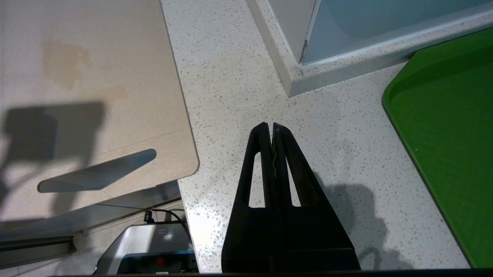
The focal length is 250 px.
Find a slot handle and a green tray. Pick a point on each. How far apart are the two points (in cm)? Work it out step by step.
Slot handle: at (96, 171), depth ≈ 32.0 cm
Green tray: at (446, 127), depth ≈ 32.3 cm
Difference across the image ≈ 46.3 cm
Depth difference = 32.3 - 32.0 = 0.3 cm
Straight-line distance = sqrt(difference across the image^2 + depth difference^2) = sqrt(46.3^2 + 0.3^2) = 46.3 cm
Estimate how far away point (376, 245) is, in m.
0.280
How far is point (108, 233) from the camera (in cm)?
107.6
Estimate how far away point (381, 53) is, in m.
0.332
